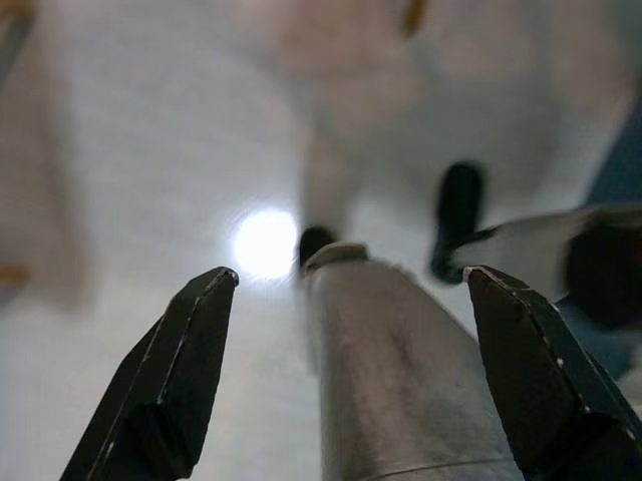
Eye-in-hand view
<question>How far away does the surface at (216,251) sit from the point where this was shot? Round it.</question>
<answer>About 61 centimetres.</answer>
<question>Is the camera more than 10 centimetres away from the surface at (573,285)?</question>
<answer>Yes.</answer>
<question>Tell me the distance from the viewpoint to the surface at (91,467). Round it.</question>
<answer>Somewhere near 6 centimetres.</answer>
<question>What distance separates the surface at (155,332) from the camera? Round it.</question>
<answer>It's about 8 centimetres away.</answer>
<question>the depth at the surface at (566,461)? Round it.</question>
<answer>It's roughly 7 centimetres from the lens.</answer>
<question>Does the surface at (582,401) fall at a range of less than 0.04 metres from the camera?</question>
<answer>No.</answer>
